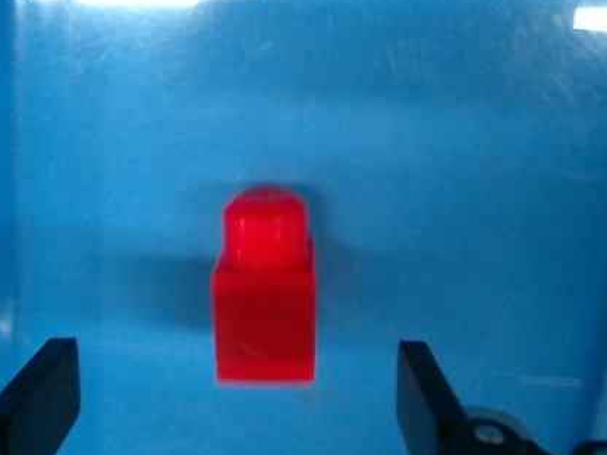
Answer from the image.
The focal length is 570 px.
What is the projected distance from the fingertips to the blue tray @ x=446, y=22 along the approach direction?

about 22 mm

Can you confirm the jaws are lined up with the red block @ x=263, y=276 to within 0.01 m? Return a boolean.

false

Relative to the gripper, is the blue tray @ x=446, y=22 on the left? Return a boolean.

false

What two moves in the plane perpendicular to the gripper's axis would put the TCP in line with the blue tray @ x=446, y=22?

right: 64 mm; up: 104 mm

